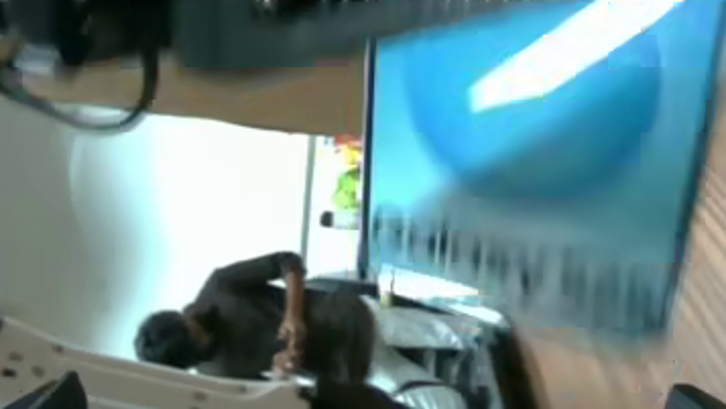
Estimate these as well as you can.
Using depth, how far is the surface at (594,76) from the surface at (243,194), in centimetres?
247 cm
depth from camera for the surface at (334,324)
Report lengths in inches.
83 in
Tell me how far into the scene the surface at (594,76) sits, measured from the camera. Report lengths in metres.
0.12 m
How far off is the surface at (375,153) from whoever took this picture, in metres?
0.15 m
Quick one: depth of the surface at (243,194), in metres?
2.54 m
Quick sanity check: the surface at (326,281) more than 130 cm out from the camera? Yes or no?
yes
